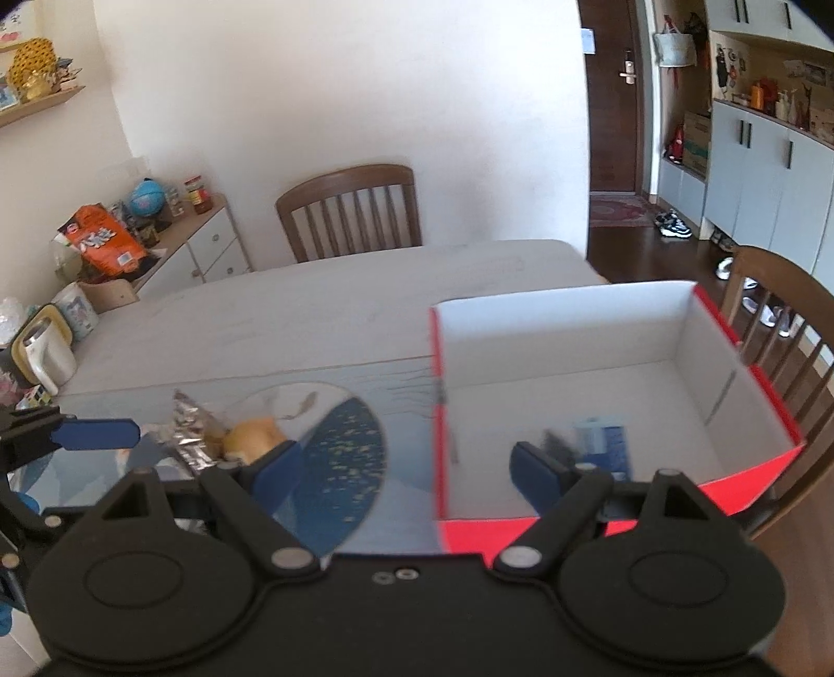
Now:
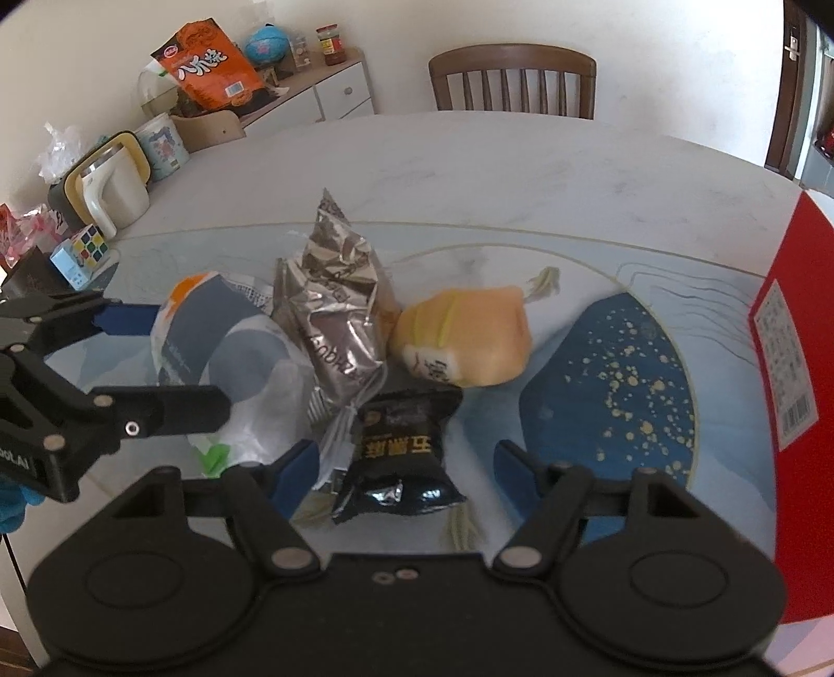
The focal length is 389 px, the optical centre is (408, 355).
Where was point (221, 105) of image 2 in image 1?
[117, 273]
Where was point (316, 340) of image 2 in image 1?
[184, 456]
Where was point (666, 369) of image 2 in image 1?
[371, 437]
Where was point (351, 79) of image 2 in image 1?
[217, 226]
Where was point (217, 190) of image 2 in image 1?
[125, 355]
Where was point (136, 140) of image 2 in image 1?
[58, 311]
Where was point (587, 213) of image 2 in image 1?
[344, 345]
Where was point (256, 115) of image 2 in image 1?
[144, 278]
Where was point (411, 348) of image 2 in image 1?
[226, 453]
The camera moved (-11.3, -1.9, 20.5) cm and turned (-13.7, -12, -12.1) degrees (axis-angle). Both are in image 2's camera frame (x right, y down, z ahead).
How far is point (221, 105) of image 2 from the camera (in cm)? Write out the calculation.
Match in image 1: (117, 273)
Lens distortion: too large to triangulate
Estimated depth ~ 62.4 cm
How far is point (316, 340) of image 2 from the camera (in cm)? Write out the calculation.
Match in image 1: (184, 456)
Lens distortion: too large to triangulate
Estimated depth ~ 15.4 cm
